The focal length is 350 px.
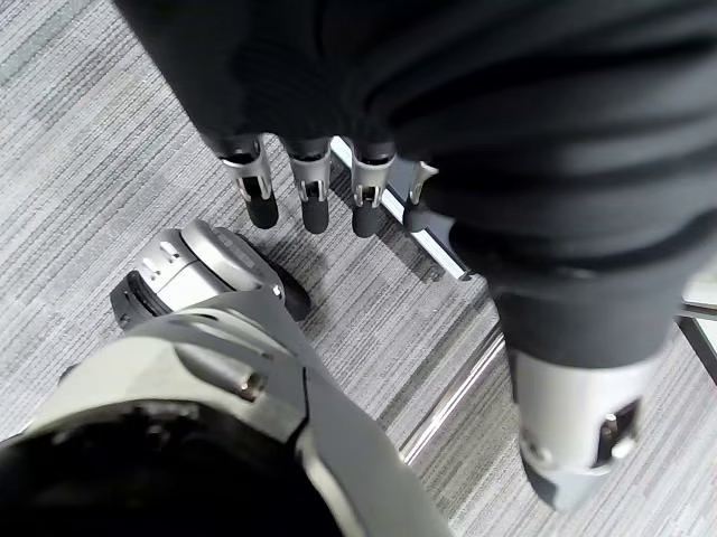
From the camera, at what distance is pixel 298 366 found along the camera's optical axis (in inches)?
5.30

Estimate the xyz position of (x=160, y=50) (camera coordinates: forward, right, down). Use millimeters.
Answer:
(74, -43, -50)

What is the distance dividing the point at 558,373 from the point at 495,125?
0.206 feet

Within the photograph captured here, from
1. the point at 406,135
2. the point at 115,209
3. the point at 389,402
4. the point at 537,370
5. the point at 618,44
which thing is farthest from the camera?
the point at 389,402

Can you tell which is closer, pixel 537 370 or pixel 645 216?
pixel 645 216

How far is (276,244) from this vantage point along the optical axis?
598 mm

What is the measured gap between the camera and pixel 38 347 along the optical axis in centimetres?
52.9

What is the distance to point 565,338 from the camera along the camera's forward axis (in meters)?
0.07

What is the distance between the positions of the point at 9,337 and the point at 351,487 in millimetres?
675

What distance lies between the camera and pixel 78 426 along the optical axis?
0.10 metres

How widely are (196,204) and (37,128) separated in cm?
22.8

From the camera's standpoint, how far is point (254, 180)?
0.17m

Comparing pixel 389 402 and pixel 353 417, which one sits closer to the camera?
pixel 353 417

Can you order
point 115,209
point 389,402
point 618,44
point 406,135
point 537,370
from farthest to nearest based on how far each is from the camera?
point 389,402 > point 115,209 > point 537,370 > point 406,135 > point 618,44

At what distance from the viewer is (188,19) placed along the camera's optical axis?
0.06 metres

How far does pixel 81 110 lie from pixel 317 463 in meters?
0.65

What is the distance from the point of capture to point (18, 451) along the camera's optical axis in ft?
0.30

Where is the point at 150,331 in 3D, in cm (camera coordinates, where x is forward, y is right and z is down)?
(13.4, -8.2, 1.6)

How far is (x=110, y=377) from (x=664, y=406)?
114.4 cm

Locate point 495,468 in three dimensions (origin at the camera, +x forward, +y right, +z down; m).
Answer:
(0.816, 0.300, 0.418)

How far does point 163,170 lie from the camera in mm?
543
